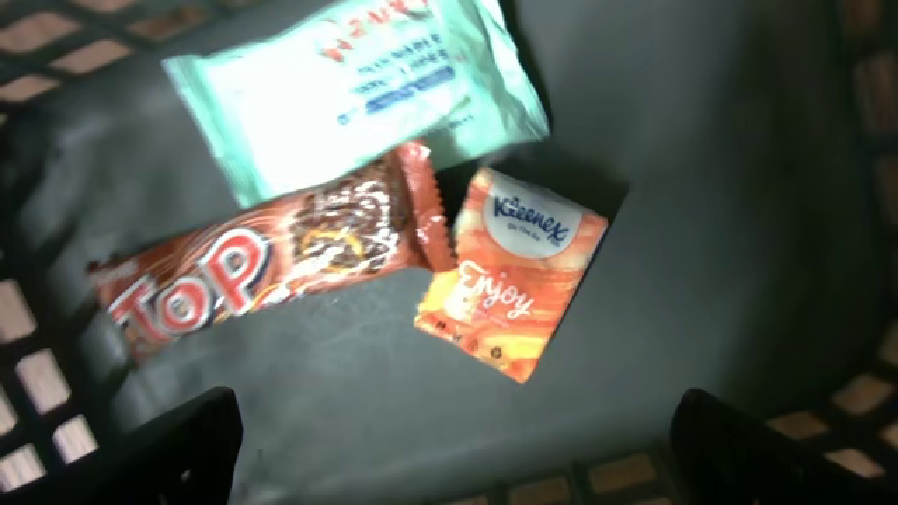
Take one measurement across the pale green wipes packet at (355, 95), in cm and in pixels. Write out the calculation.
True span ≈ 13.0 cm
Edges: (208, 141), (514, 47)
Span in pixels = √((514 − 208)² + (141 − 47)²) = 320 px
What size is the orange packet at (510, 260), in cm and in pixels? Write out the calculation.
True span ≈ 7.0 cm
Edges: (465, 351), (545, 191)
Span in pixels = √((545 − 465)² + (351 − 191)²) = 179 px
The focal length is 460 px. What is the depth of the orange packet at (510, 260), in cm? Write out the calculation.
Distance = focal length × true span ÷ span in pixels = 460 × 7.0 ÷ 179 = 18.0 cm
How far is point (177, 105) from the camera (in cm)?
20.3
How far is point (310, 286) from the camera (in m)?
0.181
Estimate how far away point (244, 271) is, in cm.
18.6
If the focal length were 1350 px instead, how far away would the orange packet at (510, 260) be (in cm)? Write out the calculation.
Distance = focal length × true span ÷ span in pixels = 1350 × 7.0 ÷ 179 = 52.8 cm
